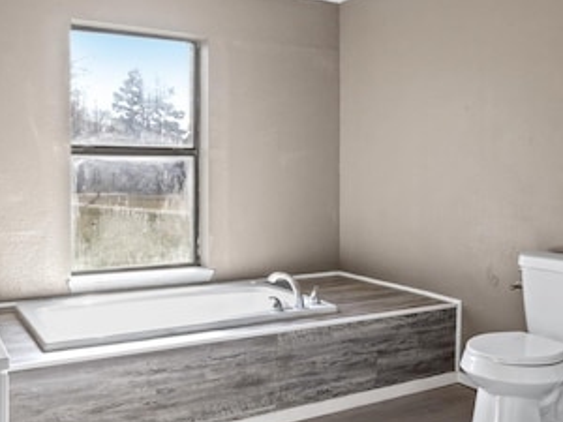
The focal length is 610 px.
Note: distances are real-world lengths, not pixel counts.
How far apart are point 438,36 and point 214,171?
1.59 m

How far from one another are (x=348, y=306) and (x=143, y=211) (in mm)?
1384

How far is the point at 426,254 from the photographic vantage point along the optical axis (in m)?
3.83

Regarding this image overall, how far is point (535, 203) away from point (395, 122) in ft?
3.65

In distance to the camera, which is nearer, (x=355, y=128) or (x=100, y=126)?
(x=100, y=126)

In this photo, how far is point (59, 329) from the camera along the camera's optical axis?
126 inches

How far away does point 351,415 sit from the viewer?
3203 mm

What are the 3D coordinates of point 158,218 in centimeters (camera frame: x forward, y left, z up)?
(386, 79, -5)

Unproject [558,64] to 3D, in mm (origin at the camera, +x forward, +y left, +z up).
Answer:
(3053, -1328, 712)

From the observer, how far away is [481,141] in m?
3.46

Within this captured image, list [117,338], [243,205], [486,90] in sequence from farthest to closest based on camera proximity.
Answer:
1. [243,205]
2. [486,90]
3. [117,338]

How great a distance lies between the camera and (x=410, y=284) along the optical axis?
13.0 feet

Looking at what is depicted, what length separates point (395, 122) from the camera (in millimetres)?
4009

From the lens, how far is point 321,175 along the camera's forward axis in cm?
439

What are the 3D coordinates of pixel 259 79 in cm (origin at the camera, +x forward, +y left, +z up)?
(409, 15, 89)

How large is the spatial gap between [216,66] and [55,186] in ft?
4.25

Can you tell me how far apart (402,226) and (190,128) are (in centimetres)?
150

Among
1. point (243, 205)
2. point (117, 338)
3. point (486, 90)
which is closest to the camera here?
point (117, 338)

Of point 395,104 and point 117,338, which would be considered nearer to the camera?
point 117,338

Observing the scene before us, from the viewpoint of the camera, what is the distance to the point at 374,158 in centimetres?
418

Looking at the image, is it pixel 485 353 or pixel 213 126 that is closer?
pixel 485 353

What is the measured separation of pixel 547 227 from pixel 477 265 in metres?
0.48

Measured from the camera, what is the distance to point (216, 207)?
3.96 meters
